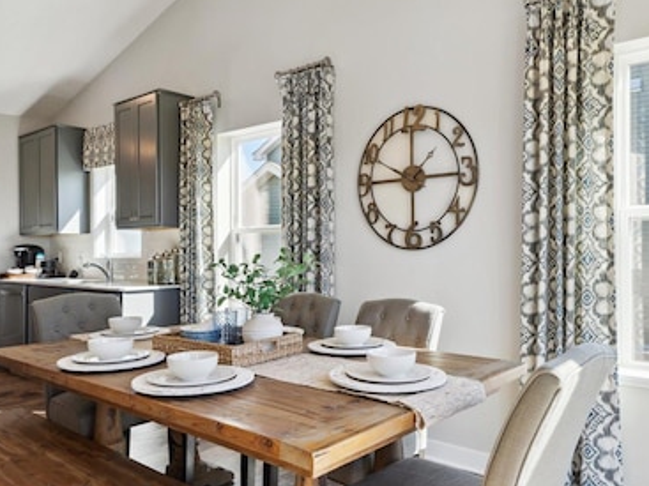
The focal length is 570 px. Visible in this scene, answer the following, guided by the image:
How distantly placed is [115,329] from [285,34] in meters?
2.58

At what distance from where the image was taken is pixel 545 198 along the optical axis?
273 cm

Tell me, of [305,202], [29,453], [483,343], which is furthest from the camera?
[305,202]

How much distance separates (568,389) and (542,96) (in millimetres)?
1874

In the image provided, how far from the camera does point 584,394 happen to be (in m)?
1.44

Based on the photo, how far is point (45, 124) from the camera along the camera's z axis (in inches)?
269

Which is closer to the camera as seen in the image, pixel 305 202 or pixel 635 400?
pixel 635 400

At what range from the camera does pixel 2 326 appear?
19.9 ft

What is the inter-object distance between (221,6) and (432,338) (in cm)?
341

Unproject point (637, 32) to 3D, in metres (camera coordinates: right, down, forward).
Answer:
(1.46, -0.98, 2.58)

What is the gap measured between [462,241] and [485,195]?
0.29 m

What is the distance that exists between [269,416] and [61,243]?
584 centimetres

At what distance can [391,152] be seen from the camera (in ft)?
11.6

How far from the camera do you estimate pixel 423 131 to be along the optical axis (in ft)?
11.1

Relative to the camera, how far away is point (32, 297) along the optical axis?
5722mm

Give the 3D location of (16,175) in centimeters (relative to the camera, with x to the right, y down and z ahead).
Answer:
(-343, -75, 664)

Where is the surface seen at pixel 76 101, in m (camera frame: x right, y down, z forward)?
(-2.69, -1.55, 6.45)

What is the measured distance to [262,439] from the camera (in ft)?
4.44

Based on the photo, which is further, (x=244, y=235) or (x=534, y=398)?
(x=244, y=235)

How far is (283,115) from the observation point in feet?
13.3

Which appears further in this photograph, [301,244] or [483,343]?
[301,244]

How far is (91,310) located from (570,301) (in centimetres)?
255

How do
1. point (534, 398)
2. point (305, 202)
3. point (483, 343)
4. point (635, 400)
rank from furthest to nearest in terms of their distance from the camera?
1. point (305, 202)
2. point (483, 343)
3. point (635, 400)
4. point (534, 398)
